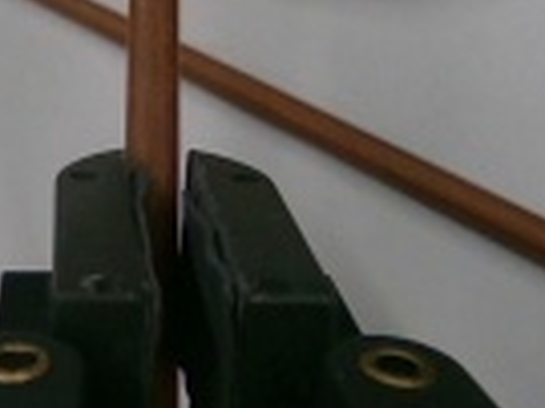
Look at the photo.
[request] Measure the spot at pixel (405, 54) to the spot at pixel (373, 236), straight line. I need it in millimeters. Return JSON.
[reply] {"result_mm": 41}
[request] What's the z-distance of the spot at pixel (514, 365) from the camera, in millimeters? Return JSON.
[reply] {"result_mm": 155}
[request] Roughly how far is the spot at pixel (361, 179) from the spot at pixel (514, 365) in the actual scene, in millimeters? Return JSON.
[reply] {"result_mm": 40}
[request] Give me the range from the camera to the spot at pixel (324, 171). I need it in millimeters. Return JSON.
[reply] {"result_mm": 169}
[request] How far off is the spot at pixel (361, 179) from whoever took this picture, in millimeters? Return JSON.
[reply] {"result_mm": 169}
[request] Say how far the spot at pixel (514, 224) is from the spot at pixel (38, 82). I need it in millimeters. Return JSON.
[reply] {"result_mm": 92}
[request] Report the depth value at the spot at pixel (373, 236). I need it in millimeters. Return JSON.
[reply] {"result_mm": 164}
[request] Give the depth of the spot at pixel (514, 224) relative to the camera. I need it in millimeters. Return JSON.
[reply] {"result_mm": 164}
